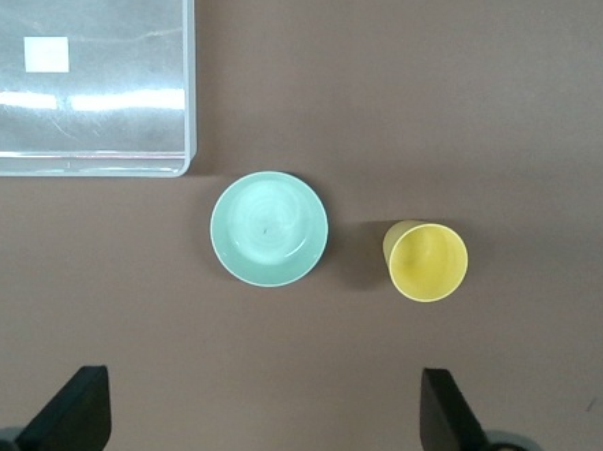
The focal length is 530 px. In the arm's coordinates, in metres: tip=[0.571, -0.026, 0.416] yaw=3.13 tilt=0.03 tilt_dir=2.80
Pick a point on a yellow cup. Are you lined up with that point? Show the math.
Yellow cup: pixel (427, 261)
Going straight down, the gripper lands at: (278, 219)
Error right in the image ~ 0.161 m
Error up in the image ~ -0.046 m
Image right, in the arm's axes = (cos(yaw), sin(yaw)) = (cos(3.13), sin(3.13)) = (-1.000, 0.012)
Image up, in the arm's axes = (-sin(yaw), cos(yaw)) = (-0.012, -1.000)
Move = error right * image right + error up * image up = 0.161 * (-1.000, 0.012) + (-0.046) * (-0.012, -1.000) = (-0.160, 0.048) m
Target = tip + move = (0.571, -0.026) + (-0.160, 0.048) = (0.411, 0.022) m
Length of the move = sqrt((-0.160)**2 + 0.048**2) = 0.167 m
Lined up (within 0.02 m)? 0.167 >= 0.02, so no
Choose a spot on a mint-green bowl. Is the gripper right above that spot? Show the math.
Mint-green bowl: pixel (271, 230)
Going straight down, the gripper lands at: (278, 219)
Error right in the image ~ -0.007 m
Error up in the image ~ -0.011 m
Image right, in the arm's axes = (cos(yaw), sin(yaw)) = (cos(3.13), sin(3.13)) = (-1.000, 0.012)
Image up, in the arm's axes = (-sin(yaw), cos(yaw)) = (-0.012, -1.000)
Move = error right * image right + error up * image up = -0.007 * (-1.000, 0.012) + (-0.011) * (-0.012, -1.000) = (0.007, 0.011) m
Target = tip + move = (0.571, -0.026) + (0.007, 0.011) = (0.578, -0.015) m
Length of the move = sqrt(0.007**2 + 0.011**2) = 0.013 m
Lined up (within 0.02 m)? 0.013 < 0.02, so yes
